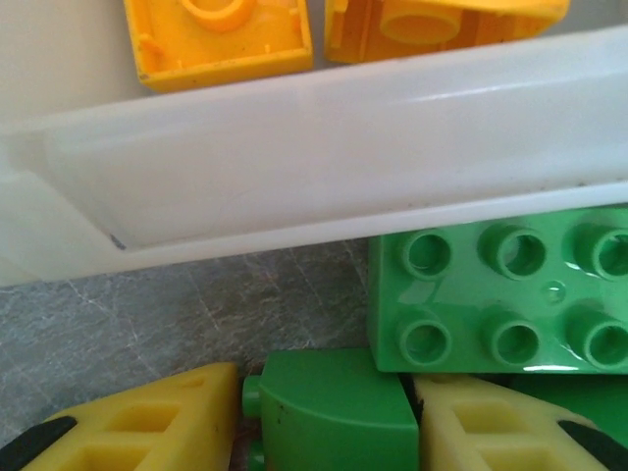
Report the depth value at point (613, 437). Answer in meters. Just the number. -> 0.067
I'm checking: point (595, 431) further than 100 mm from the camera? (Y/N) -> N
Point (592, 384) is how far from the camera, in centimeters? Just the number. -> 7.7
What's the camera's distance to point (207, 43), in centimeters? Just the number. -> 7.4
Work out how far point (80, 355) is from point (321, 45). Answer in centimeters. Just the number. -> 9.3
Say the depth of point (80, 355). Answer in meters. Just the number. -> 0.096
